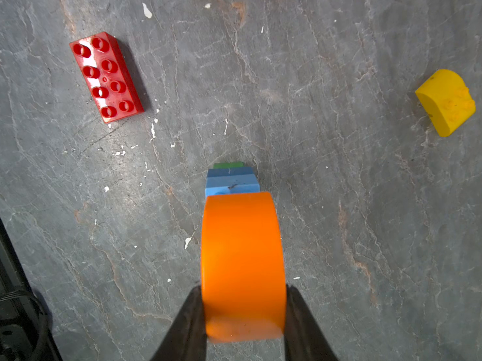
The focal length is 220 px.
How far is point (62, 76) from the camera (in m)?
0.201
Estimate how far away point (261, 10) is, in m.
0.202
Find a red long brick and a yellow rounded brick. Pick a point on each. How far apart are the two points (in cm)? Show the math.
Red long brick: pixel (106, 77), depth ≈ 18.9 cm
Yellow rounded brick: pixel (445, 101), depth ≈ 22.4 cm
Offset across the image ≈ 32.6 cm
Depth offset = 22.4 - 18.9 = 3.5 cm
Distance = √(offset across the image² + depth offset²) = √(32.6² + 3.5²) = 32.8 cm
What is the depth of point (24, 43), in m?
0.191
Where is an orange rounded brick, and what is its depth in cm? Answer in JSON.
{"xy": [243, 247], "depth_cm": 8.8}
